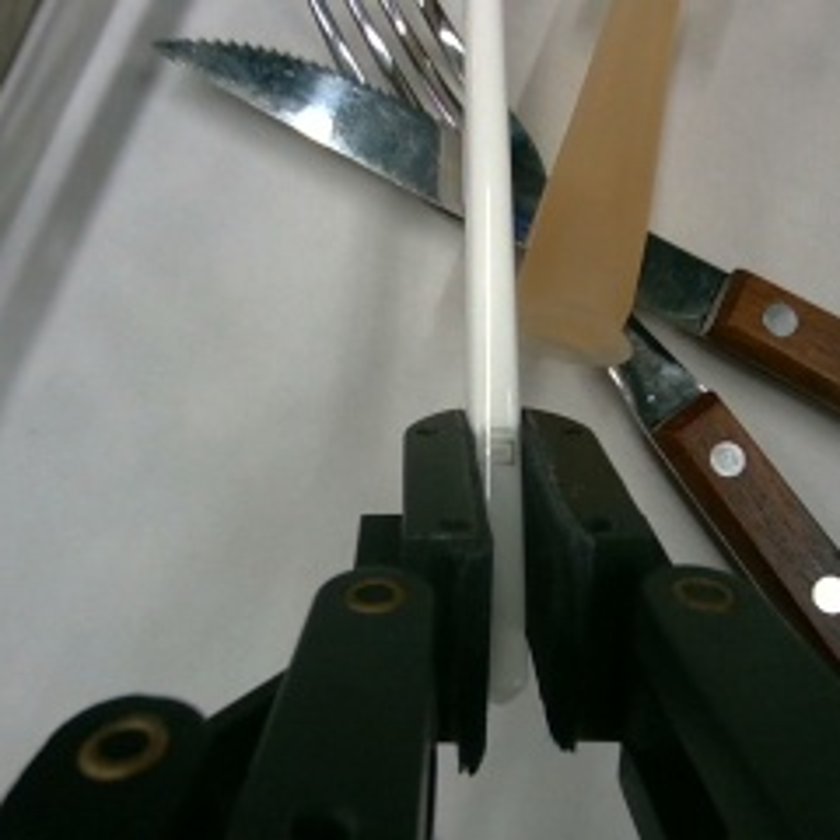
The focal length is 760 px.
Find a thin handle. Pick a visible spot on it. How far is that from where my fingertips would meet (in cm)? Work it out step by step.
Where the fingertips would meet: pixel (495, 470), depth ≈ 11.4 cm
Thin handle: pixel (582, 264), depth ≈ 11.7 cm
Forward = object depth − fingertip depth = 11.7 − 11.4 = 0.3 cm
Right of the fingertips ≈ 1.4 cm
Down from the fingertips ≈ -3.2 cm
Distance = √(forward² + right² + down²) = √(0.3² + 1.4² + (-3.2)²) = 3.5 cm
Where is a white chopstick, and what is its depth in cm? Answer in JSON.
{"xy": [495, 407], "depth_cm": 9.2}
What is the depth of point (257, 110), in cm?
14.0
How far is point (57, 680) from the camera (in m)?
0.124
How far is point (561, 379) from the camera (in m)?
0.134
